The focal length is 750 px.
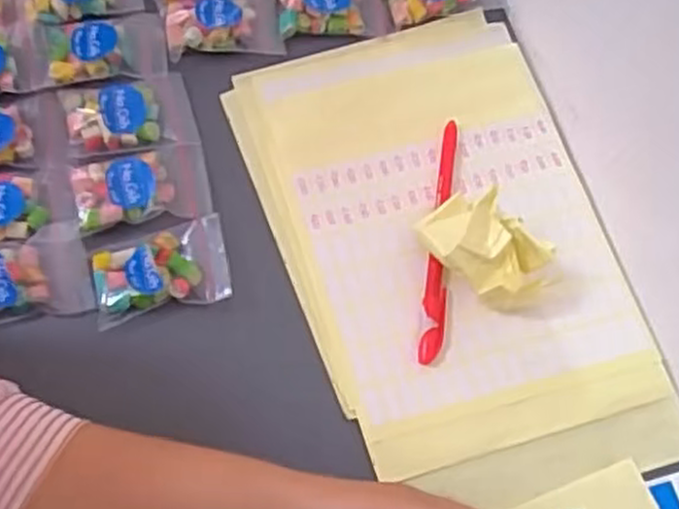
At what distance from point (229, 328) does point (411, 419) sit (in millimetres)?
108

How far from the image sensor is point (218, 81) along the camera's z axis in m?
0.462

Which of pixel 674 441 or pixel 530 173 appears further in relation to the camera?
pixel 530 173

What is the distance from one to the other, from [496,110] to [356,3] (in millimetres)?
112

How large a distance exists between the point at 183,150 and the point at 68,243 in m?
0.088

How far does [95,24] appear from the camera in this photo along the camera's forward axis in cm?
45.3

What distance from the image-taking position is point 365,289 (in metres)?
0.422

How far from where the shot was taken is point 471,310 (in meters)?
0.420

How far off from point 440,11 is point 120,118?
0.704ft

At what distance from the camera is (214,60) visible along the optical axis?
1.515 feet

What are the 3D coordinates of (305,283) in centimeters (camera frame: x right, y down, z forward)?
(-2.0, 1.6, 42.5)

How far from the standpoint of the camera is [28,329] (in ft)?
1.290

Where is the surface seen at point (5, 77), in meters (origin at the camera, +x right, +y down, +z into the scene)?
(-0.200, -0.106, 0.430)

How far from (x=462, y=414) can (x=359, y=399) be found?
0.055 m

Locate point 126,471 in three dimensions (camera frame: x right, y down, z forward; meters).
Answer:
(-0.094, 0.095, 0.318)

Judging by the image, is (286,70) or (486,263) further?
(286,70)

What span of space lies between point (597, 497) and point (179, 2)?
37.3 cm

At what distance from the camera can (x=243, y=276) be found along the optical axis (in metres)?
0.418

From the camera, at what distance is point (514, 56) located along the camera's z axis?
48.3 centimetres

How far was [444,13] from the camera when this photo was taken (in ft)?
1.609

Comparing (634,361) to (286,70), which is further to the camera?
(286,70)
